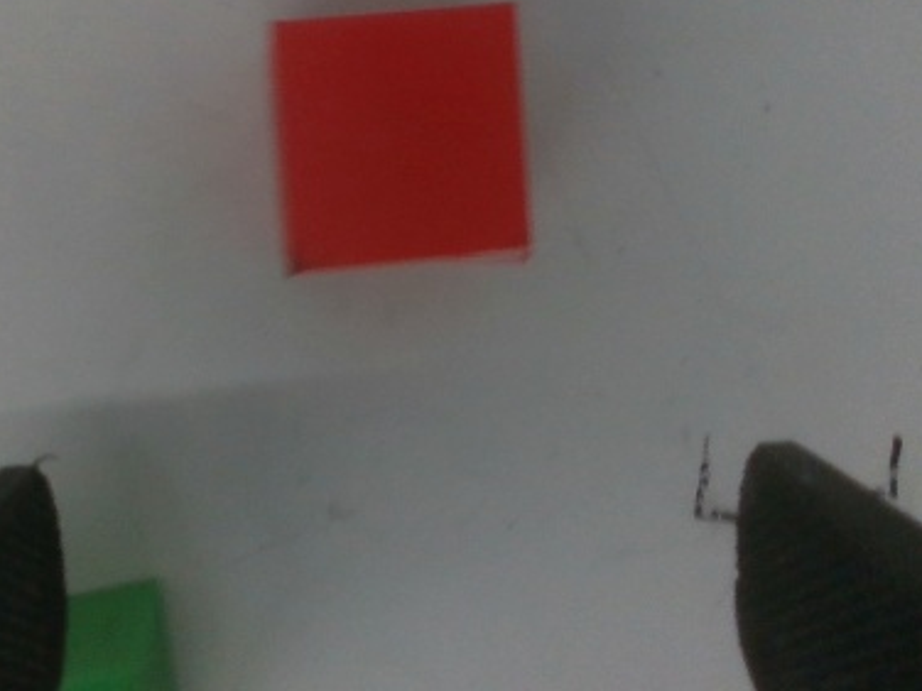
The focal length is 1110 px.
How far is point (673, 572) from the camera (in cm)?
28.2
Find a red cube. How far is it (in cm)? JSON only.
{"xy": [403, 140], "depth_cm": 21.9}
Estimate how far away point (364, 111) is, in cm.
21.8
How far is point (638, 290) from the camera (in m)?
0.277
